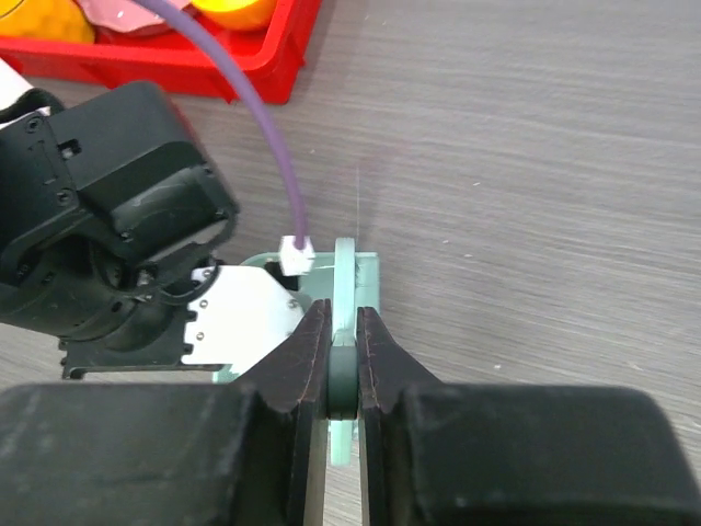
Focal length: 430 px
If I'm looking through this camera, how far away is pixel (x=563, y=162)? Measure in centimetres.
35.5 cm.
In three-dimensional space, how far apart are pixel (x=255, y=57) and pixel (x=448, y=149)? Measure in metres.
0.181 m.
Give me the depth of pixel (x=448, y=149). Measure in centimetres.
37.9 cm.
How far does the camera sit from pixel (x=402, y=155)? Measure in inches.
15.2 in.
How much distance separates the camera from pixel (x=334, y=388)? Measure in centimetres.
9.9 cm.
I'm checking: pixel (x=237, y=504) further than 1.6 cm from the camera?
Yes.
